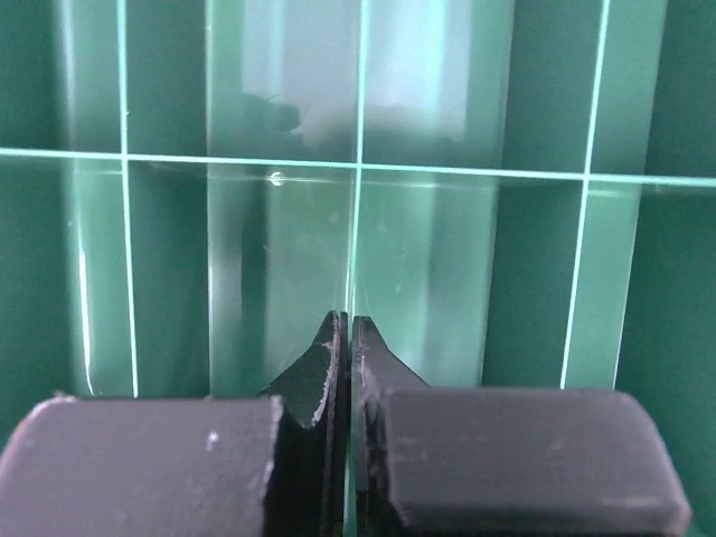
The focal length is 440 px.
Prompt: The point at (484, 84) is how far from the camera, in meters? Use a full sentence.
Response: The estimated depth of the point at (484, 84) from the camera is 0.193m.

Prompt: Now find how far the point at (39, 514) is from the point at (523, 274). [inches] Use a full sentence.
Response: The distance from the point at (523, 274) to the point at (39, 514) is 7.0in.

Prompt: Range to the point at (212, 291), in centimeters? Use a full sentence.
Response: The estimated depth of the point at (212, 291) from the camera is 20.7cm.

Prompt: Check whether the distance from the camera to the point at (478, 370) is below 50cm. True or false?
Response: True.

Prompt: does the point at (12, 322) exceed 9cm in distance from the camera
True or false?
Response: True.

